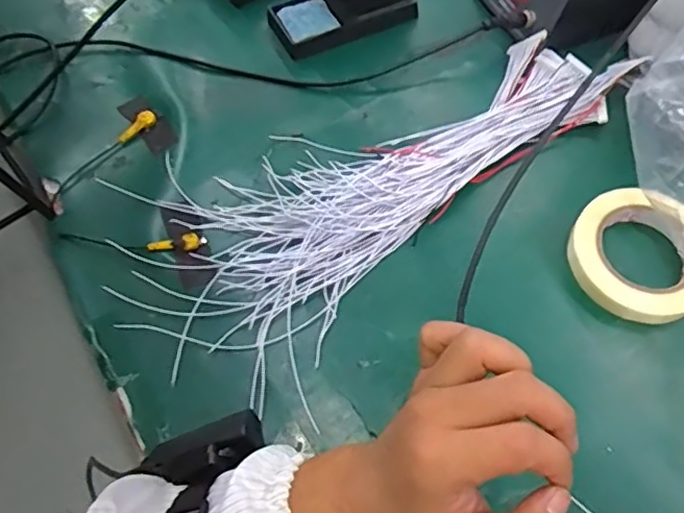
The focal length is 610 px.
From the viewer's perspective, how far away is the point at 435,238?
1.721 feet

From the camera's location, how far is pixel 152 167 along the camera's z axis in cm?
57.4

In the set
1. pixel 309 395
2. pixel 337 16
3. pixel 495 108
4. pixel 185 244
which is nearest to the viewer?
pixel 309 395

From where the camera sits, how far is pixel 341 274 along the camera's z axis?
50.9 centimetres

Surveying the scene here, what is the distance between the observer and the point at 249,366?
478mm

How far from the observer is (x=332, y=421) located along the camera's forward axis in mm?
461

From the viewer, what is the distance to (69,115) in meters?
0.62

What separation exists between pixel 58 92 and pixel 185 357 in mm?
343

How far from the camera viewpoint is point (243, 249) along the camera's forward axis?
20.49 inches

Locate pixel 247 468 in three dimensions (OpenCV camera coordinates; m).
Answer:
(-0.055, 0.123, 0.360)

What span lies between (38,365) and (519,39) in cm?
119.1

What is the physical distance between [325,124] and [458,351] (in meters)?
0.35

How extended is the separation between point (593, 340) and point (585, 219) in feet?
0.34

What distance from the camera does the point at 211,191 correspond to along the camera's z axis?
21.67 inches

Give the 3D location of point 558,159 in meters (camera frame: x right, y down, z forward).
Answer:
(0.200, -0.090, 0.561)

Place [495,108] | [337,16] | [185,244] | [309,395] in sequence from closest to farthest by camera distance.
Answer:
[309,395] → [185,244] → [495,108] → [337,16]

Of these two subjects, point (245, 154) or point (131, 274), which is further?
point (245, 154)

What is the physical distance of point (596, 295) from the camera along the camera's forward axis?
50.4 cm

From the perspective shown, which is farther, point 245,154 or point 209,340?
point 245,154

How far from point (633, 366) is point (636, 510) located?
11.1 centimetres

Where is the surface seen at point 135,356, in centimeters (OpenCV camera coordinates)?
(-15.8, 7.6, 47.6)

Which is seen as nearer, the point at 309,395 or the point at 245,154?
the point at 309,395

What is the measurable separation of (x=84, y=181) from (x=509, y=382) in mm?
434
